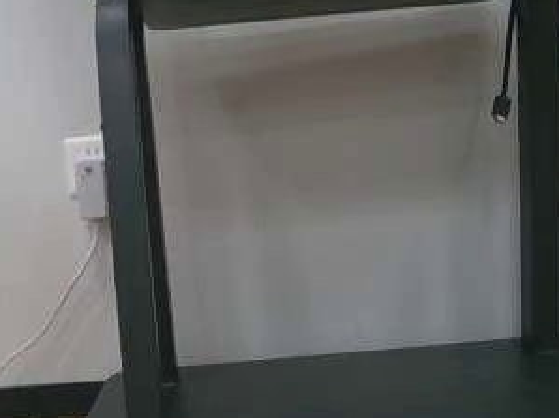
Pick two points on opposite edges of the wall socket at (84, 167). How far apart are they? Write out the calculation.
True span ≈ 12.6 cm
Opposite edges: (83, 135), (87, 220)
Apparent span = √((87 - 83)² + (220 - 135)²) = 85 px
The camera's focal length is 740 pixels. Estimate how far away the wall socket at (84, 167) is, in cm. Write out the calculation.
Distance from the camera = focal length · true span / apparent span = 740 · 12.6 / 85 = 109.7 cm
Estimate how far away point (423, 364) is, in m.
0.999
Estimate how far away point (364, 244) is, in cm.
109.7
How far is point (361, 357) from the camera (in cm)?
106.2
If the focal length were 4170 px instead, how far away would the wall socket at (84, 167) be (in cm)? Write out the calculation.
Distance from the camera = focal length · true span / apparent span = 4170 · 12.6 / 85 = 618.1 cm
